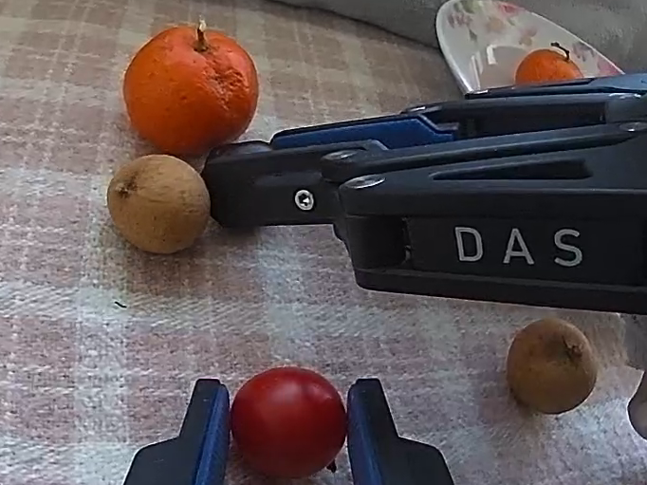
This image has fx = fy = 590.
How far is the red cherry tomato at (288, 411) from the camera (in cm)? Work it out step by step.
Physical span ≈ 2.4 cm
Edges: (288, 366), (288, 477)
Apparent span = 477 - 366 = 111 px
Distance = focal length * physical span / apparent span = 590 * 2.4 / 111 = 12.8 cm
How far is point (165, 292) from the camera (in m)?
0.147
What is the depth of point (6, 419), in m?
0.112
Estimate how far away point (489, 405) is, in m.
0.160
